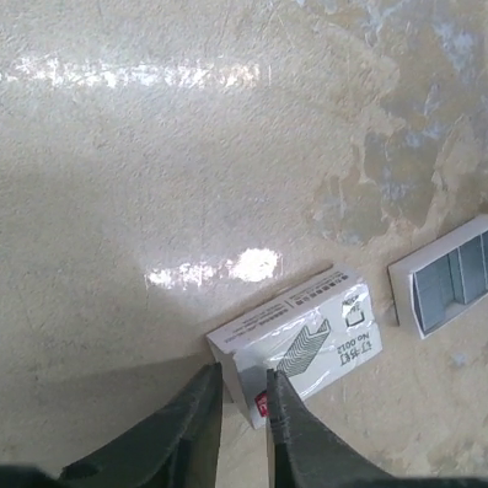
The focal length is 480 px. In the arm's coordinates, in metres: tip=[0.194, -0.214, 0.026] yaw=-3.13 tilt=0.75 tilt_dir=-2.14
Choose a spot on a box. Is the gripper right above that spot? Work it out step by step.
Box: at (317, 331)
Going straight down, the gripper lands at: (243, 378)
Gap right in the picture ~ 0.026 m
Gap up in the picture ~ 0.013 m
Picture right, in the arm's axes = (cos(yaw), sin(yaw)) = (cos(-3.13), sin(-3.13)) = (-1.000, -0.012)
Picture up, in the arm's axes = (-sin(yaw), cos(yaw)) = (0.012, -1.000)
Move = gap right * picture right + gap up * picture up = 0.026 * (-1.000, -0.012) + 0.013 * (0.012, -1.000) = (-0.026, -0.013) m
Target = tip + move = (0.194, -0.214) + (-0.026, -0.013) = (0.168, -0.227) m
Distance to move = sqrt((-0.026)**2 + (-0.013)**2) = 0.029 m
Lined up (within 0.02 m)? 0.029 >= 0.02, so no
